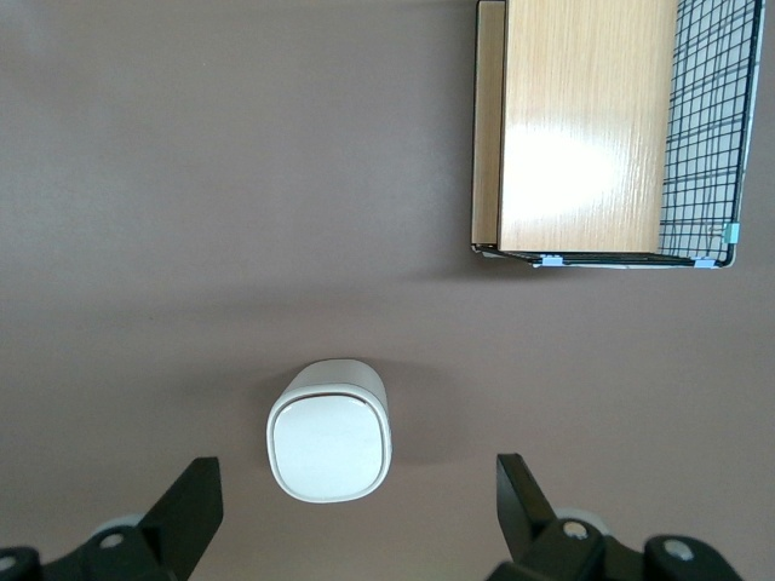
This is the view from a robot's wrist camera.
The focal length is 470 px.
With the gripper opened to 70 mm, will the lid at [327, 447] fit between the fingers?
nope
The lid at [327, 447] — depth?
I'd say 49.9 cm.
